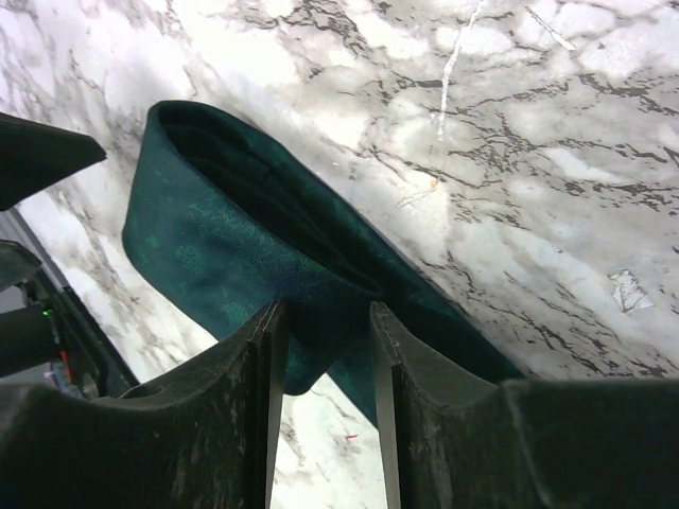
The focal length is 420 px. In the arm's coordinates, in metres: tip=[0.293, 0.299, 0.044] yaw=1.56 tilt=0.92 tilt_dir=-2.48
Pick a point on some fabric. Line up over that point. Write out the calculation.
Fabric: at (234, 228)
Spot straight below the gripper: (326, 311)
Error right in the image ≈ -0.025 m
Error up in the image ≈ 0.031 m
Image right, in the arm's axes = (cos(yaw), sin(yaw)) = (cos(1.56), sin(1.56)) = (0.011, 1.000)
Image up, in the arm's axes = (-sin(yaw), cos(yaw)) = (-1.000, 0.011)
Move = error right * image right + error up * image up = -0.025 * (0.011, 1.000) + 0.031 * (-1.000, 0.011) = (-0.031, -0.025) m
New position = tip + move = (0.293, 0.299) + (-0.031, -0.025) = (0.262, 0.274) m
Distance to move = sqrt((-0.031)^2 + (-0.025)^2) = 0.040 m
Lined up before the move (within 0.02 m)? 0.040 >= 0.02, so no
